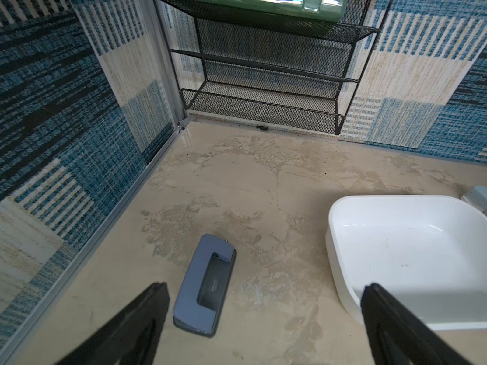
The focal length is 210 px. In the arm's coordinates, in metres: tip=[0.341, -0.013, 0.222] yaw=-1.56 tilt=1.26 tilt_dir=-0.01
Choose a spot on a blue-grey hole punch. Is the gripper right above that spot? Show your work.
Blue-grey hole punch: at (200, 289)
Where the gripper would land: (256, 355)
Offset right in the image ≈ -0.070 m
Offset up in the image ≈ 0.053 m
Image right, in the arm's axes = (cos(yaw), sin(yaw)) = (cos(-1.56), sin(-1.56)) = (0.011, -1.000)
Image up, in the arm's axes = (-sin(yaw), cos(yaw)) = (1.000, 0.011)
Move = offset right × image right + offset up × image up = -0.070 × (0.011, -1.000) + 0.053 × (1.000, 0.011) = (0.052, 0.071) m
New position = tip + move = (0.341, -0.013) + (0.052, 0.071) = (0.393, 0.058) m
Distance to move = √(0.052² + 0.071²) = 0.088 m
Lined up (within 0.02 m)? 0.088 ≥ 0.02, so no
